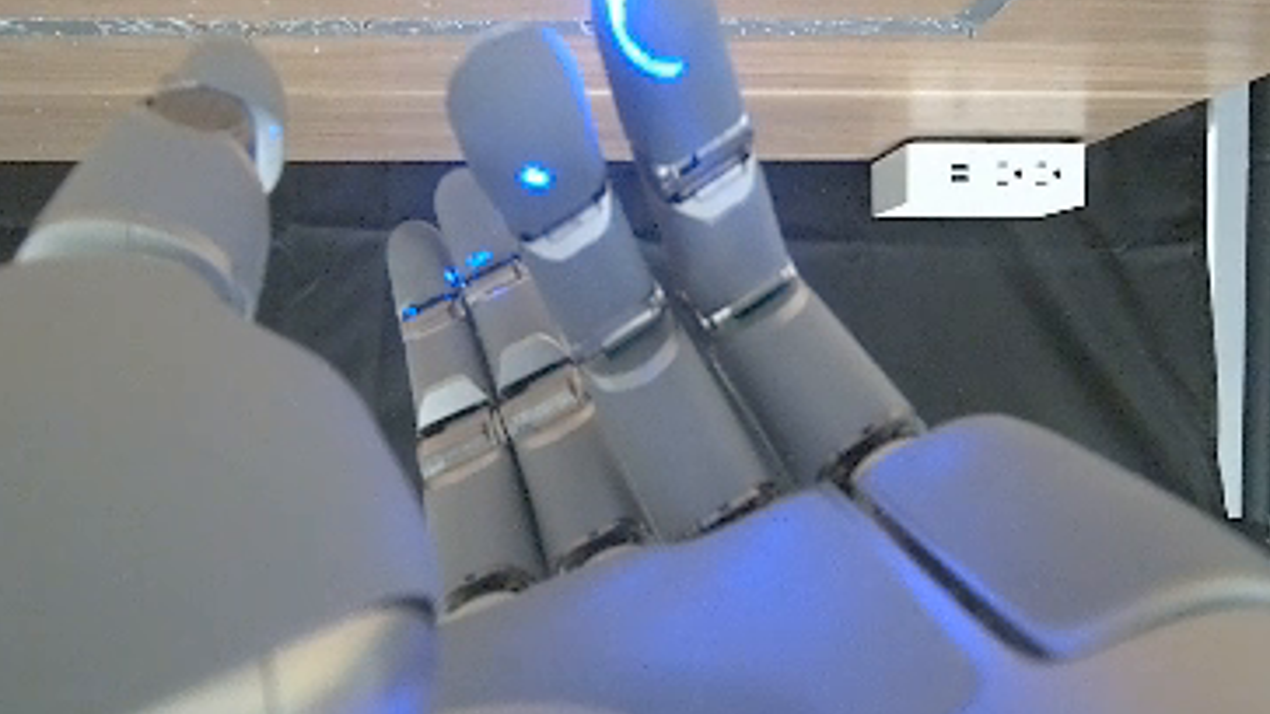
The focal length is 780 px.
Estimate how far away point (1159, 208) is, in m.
0.612
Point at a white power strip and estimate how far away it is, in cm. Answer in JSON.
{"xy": [942, 176], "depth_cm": 58.9}
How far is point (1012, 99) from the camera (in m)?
0.491
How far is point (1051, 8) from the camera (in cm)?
36.4
